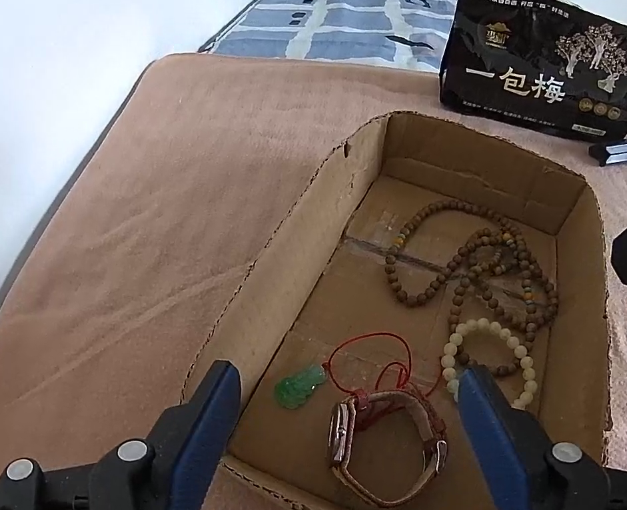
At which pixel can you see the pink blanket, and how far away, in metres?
[111, 217], 0.298 metres

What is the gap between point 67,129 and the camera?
326 millimetres

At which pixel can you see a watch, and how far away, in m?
[384, 447], 0.189 m

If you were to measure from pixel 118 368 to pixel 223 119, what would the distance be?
260 millimetres

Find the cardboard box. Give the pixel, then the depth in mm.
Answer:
(272,271), 205 mm

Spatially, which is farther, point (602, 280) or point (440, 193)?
point (440, 193)

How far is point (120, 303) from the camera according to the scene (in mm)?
248

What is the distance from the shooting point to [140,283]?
0.257 meters

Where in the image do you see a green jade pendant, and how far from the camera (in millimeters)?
(299,388), 207 millimeters

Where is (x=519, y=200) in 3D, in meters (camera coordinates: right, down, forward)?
(0.155, -0.043, 0.283)

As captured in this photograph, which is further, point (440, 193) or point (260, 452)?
point (440, 193)

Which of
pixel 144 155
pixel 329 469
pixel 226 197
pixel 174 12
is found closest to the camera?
pixel 329 469

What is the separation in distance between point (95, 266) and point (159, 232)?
54mm

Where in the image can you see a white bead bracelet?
(490, 361)

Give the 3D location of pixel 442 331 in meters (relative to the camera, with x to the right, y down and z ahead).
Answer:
(0.076, 0.045, 0.233)

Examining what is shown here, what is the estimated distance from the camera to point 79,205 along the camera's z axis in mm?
307

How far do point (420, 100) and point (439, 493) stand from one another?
0.386 meters

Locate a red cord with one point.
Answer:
(378, 361)

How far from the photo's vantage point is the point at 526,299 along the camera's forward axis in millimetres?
239

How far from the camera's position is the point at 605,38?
29.9 centimetres

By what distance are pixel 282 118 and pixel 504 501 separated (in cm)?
37.2

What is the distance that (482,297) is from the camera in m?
0.247

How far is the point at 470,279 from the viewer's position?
24.6cm
